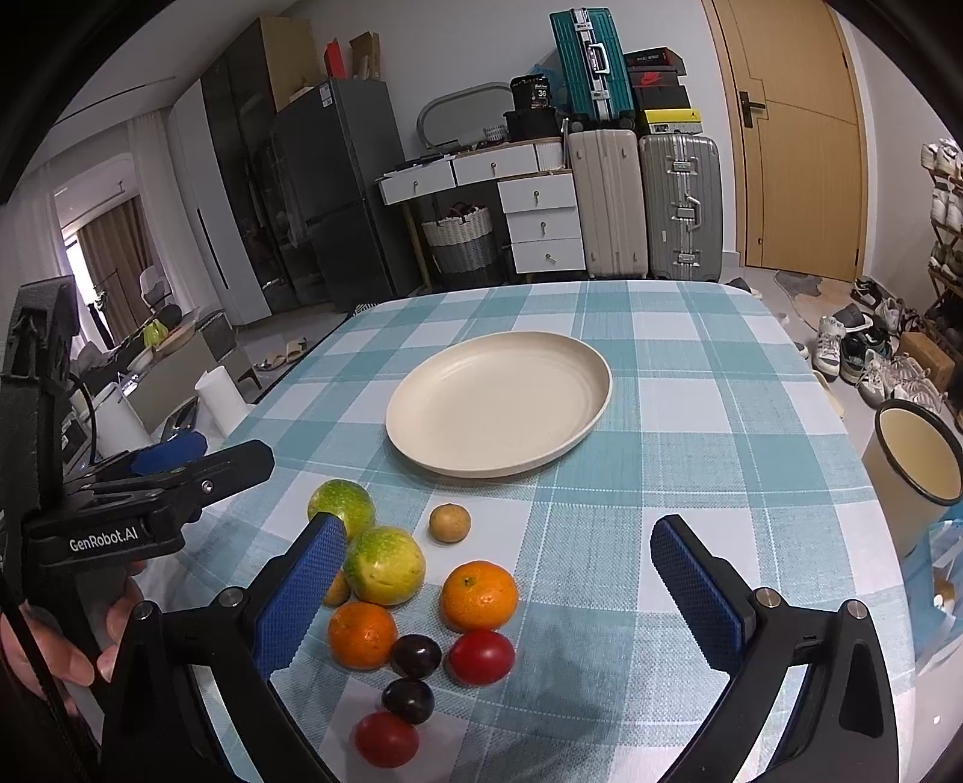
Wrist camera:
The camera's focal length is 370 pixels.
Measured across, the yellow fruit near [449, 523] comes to 2.6 cm.
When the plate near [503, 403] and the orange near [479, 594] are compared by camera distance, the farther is the plate.
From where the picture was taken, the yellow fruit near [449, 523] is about 22.0 cm away.
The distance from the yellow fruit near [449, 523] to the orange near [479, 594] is 6.0 cm.
